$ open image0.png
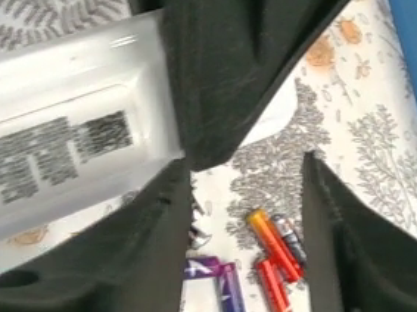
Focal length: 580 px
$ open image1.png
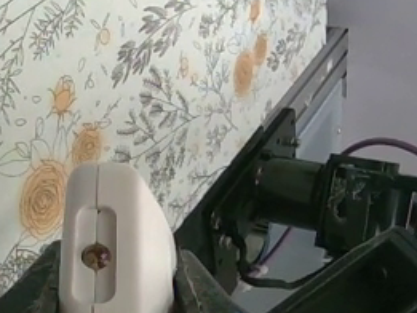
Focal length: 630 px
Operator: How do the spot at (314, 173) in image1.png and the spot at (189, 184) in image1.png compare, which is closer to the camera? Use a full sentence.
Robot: Looking at the spot at (314, 173) in image1.png and the spot at (189, 184) in image1.png, the camera sits closer to the spot at (189, 184) in image1.png.
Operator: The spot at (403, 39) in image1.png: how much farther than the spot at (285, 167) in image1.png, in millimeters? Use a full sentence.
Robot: Taking the spot at (285, 167) in image1.png as the reference, the spot at (403, 39) in image1.png is farther away by 192 millimeters.
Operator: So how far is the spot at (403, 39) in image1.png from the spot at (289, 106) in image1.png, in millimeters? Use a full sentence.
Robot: As the crow flies, the spot at (403, 39) in image1.png to the spot at (289, 106) in image1.png is 195 millimeters.
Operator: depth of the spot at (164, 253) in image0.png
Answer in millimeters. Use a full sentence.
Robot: The depth of the spot at (164, 253) in image0.png is 110 millimeters.
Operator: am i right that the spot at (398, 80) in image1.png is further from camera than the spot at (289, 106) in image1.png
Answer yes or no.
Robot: yes
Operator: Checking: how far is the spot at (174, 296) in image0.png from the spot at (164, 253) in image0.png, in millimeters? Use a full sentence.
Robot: The direct distance between the spot at (174, 296) in image0.png and the spot at (164, 253) in image0.png works out to 19 millimeters.
